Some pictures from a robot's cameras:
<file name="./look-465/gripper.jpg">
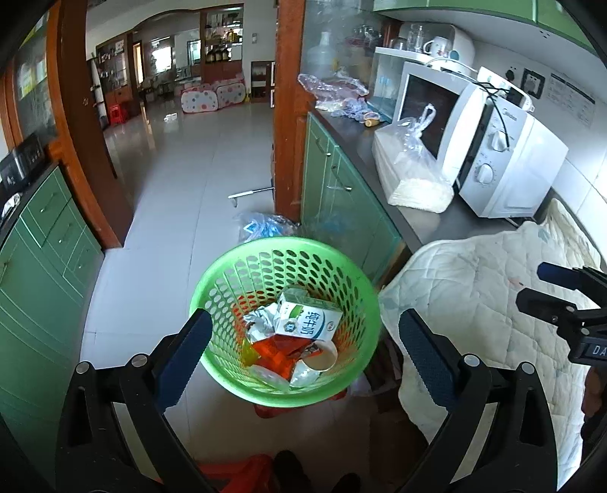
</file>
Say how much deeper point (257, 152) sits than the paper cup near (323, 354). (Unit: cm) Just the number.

165.8

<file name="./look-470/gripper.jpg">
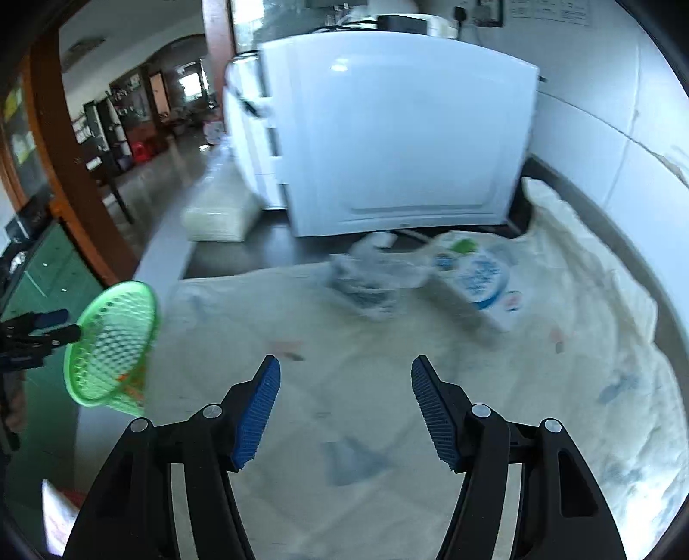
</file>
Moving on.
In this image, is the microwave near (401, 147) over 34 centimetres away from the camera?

No.

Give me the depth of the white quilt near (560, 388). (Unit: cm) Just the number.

18.2

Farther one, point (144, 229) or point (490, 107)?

point (144, 229)

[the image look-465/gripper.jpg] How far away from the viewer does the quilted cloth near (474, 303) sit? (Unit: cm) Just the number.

24.8

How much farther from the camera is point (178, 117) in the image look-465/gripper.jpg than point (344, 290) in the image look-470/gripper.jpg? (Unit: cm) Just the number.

272.8

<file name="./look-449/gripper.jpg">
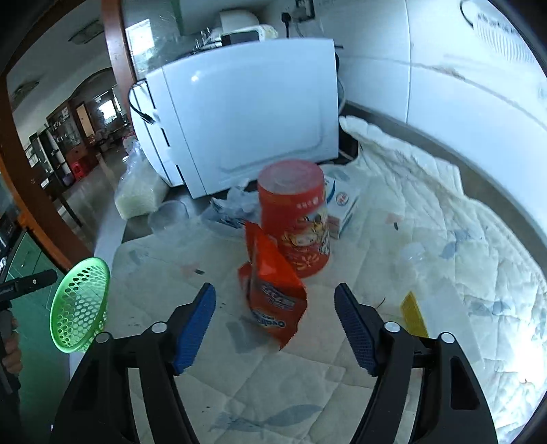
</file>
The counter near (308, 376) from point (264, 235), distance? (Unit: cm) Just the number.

13.8

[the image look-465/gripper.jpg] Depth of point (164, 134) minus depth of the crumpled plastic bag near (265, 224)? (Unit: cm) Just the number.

126.5

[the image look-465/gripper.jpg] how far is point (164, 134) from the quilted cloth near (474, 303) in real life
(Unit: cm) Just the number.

346.1

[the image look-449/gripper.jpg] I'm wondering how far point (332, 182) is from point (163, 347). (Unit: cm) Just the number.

26.2

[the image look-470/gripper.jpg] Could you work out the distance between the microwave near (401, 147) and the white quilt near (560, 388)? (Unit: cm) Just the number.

29.2

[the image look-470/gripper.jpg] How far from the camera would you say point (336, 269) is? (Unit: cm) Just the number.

23.6

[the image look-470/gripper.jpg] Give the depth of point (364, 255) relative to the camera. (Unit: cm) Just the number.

23.9

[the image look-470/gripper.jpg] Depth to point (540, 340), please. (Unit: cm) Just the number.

21.8

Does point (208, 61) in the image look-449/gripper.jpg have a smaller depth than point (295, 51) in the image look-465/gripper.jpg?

Yes.

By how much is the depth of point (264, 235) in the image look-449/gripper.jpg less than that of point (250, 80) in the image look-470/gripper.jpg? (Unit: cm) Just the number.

3.6

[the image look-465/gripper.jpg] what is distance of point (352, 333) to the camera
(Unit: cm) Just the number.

35.9

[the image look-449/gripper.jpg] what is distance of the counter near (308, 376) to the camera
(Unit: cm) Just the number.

15.7

